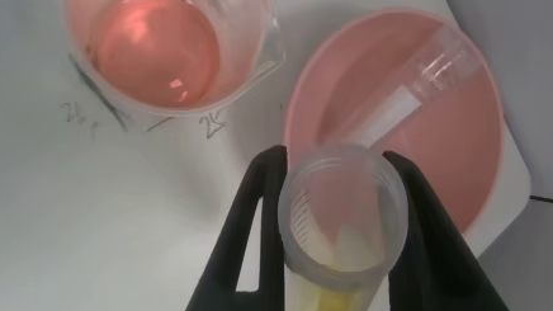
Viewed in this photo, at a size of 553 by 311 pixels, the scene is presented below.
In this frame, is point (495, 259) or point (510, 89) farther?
point (495, 259)

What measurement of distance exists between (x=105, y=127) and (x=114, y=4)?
71 millimetres

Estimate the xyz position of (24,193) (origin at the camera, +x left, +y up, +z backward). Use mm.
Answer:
(143, -22, -239)

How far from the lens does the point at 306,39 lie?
0.948 ft

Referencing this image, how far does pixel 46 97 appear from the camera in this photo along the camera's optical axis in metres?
0.24

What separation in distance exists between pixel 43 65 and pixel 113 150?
0.193ft

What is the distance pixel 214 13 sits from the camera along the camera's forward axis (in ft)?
0.87

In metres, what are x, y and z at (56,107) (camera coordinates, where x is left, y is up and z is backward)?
(0.125, 0.027, -0.242)

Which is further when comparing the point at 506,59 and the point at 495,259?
the point at 495,259

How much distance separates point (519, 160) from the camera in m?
0.36

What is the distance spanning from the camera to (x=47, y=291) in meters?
0.24

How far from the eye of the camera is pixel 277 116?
0.937 feet

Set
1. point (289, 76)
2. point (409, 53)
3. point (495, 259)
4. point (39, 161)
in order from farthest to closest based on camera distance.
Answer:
point (495, 259) → point (289, 76) → point (409, 53) → point (39, 161)

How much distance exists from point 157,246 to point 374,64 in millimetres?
182

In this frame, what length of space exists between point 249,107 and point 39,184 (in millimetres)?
133

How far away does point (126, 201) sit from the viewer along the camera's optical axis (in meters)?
0.26

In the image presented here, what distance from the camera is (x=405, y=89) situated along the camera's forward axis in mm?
247

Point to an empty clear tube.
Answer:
(421, 76)
